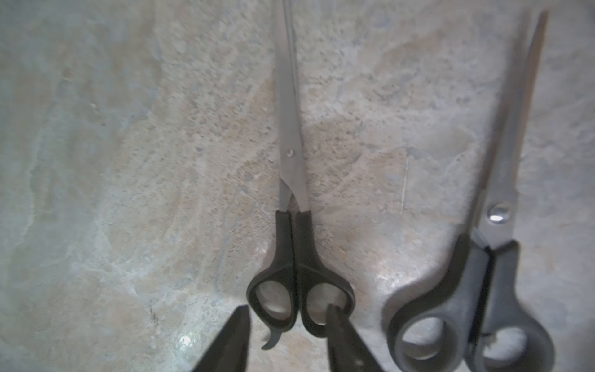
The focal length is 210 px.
jaw tip to the slim scissors located at [294, 244] distance:
28 millimetres.
